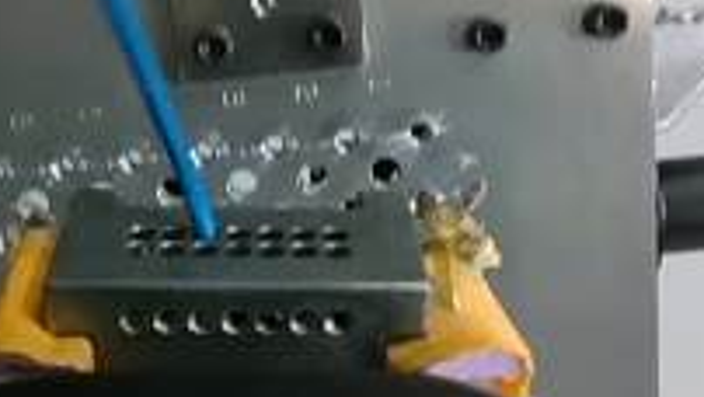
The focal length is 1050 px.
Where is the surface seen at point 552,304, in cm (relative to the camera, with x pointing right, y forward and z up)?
(6.1, 32.9, -3.3)

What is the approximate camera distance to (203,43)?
284 mm

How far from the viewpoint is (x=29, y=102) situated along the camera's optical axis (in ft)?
0.941

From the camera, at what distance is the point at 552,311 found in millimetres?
329

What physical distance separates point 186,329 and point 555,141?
21.3cm

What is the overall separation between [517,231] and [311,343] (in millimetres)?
209

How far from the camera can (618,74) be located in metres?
0.309

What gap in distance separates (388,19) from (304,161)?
0.152 feet

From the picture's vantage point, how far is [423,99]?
30.6cm

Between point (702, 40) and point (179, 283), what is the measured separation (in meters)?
0.249

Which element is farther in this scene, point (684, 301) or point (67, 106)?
point (684, 301)

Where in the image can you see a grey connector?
[238,245]

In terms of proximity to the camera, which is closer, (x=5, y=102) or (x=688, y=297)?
(x=5, y=102)

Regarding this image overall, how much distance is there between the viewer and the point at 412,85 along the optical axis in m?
0.305

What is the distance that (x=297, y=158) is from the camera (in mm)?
300

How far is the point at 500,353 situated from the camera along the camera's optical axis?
11.9cm

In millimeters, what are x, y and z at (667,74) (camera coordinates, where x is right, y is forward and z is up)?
(93, 324, 36)
